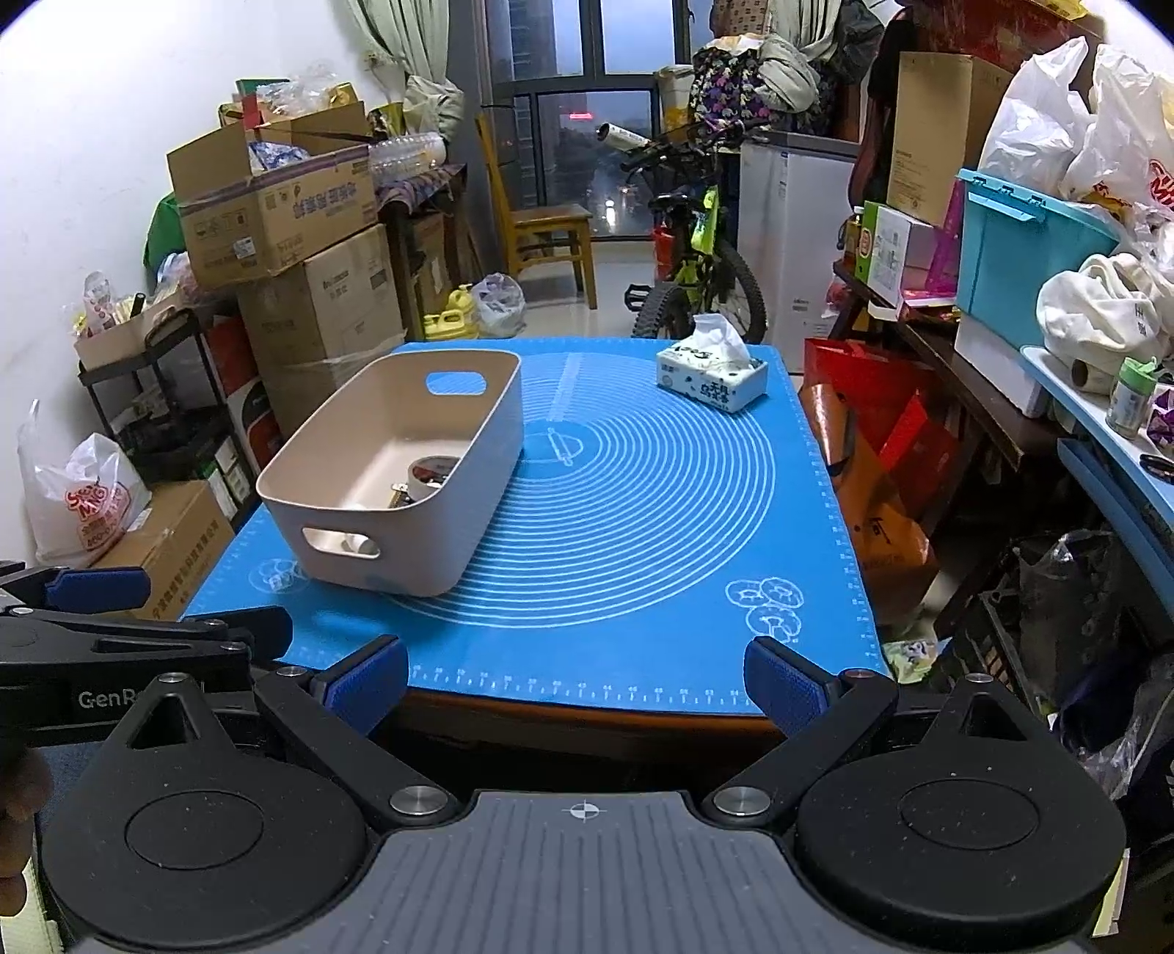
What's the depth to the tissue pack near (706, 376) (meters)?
0.712 m.

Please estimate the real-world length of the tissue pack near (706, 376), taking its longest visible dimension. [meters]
0.159 m.

